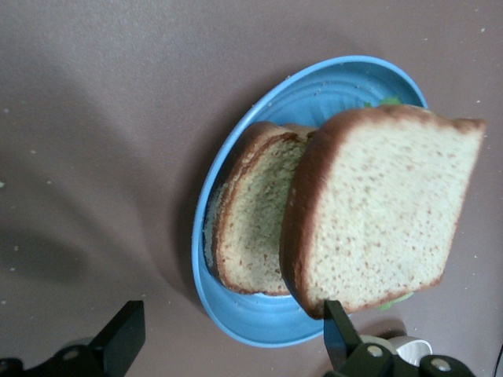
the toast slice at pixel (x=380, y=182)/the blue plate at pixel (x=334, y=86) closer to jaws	the toast slice
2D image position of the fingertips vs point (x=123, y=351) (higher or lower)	higher
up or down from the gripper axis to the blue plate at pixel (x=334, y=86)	up
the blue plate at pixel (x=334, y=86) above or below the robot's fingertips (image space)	above
